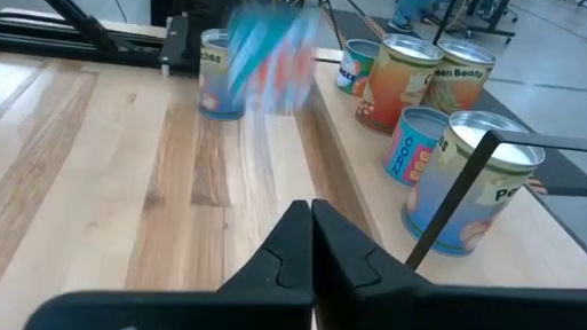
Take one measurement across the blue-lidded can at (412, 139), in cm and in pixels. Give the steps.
Physical size ≈ 8.2 cm
Endpoints: (392, 177), (431, 107)
Size in pixels = √((431 - 392)² + (177 - 107)²) = 80 px
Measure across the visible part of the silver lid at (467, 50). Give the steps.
Physical size ≈ 6.9 cm
Endpoints: (438, 40), (495, 61)
Size in pixels = √((495 - 438)² + (61 - 40)²) = 61 px
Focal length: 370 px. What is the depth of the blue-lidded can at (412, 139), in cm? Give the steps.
Distance = focal length · physical size / size in pixels = 370 · 8.2 / 80 = 37.9 cm
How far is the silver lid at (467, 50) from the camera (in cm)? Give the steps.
Distance = focal length · physical size / size in pixels = 370 · 6.9 / 61 = 41.9 cm
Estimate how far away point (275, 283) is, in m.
0.06
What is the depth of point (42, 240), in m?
0.30
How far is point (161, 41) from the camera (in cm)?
63.8
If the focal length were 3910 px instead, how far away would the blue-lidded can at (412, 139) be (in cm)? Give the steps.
Distance = focal length · physical size / size in pixels = 3910 · 8.2 / 80 = 400.8 cm
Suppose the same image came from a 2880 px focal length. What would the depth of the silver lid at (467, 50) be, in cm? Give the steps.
Distance = focal length · physical size / size in pixels = 2880 · 6.9 / 61 = 325.8 cm
